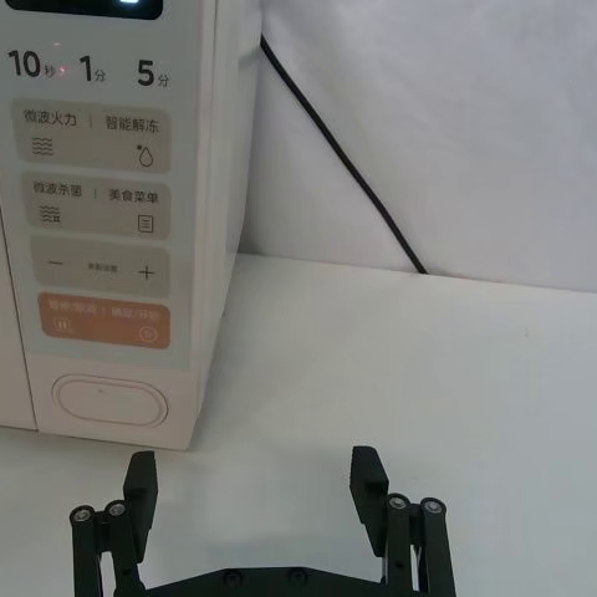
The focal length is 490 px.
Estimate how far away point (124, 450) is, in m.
0.27
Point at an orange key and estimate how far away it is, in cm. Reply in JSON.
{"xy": [103, 319], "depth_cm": 21.5}
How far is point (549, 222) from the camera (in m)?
0.45
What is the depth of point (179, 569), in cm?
21.5
